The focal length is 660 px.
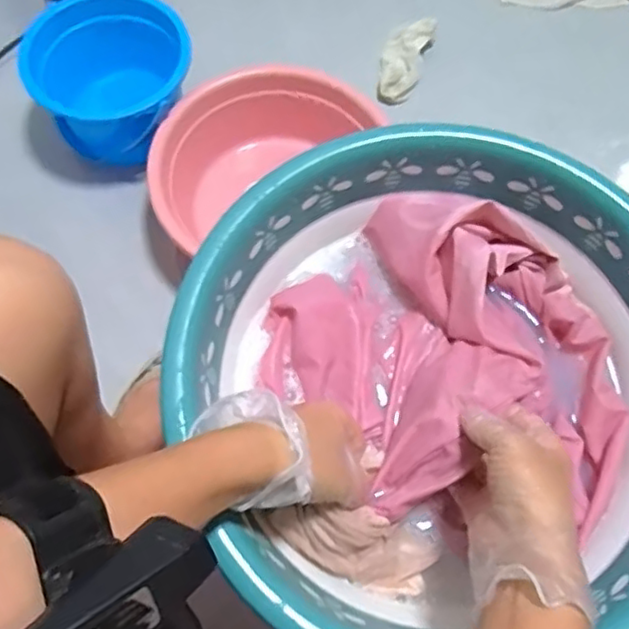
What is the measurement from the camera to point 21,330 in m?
0.36

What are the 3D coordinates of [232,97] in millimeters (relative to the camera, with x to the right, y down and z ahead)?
(-107, -285, 849)

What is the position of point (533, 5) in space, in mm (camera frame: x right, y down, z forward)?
(364, -514, 1056)

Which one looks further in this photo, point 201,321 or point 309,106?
point 309,106

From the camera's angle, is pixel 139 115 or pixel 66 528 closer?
pixel 66 528

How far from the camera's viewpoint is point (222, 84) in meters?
0.84

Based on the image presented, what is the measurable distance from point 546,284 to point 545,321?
31 mm

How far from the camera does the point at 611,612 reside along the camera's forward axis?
394 mm

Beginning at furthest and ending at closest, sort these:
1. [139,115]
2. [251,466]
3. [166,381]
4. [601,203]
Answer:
[139,115], [601,203], [166,381], [251,466]

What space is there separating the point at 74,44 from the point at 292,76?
293mm

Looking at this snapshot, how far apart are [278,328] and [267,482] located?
0.17 m

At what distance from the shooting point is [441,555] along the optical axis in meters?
0.47

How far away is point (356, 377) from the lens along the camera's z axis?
49.9cm

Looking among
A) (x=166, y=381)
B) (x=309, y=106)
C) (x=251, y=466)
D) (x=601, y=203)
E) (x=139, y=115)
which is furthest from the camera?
(x=309, y=106)

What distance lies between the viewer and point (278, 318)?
1.702ft

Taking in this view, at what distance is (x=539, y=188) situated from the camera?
503mm

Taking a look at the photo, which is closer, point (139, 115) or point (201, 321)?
point (201, 321)

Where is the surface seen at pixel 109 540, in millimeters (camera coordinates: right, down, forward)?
(-87, 96, 288)

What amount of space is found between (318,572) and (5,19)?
0.86 meters

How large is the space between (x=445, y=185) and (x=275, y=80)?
416 millimetres

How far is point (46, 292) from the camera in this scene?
37.9 centimetres

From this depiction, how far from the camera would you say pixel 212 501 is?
0.35 meters

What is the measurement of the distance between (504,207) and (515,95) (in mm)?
626
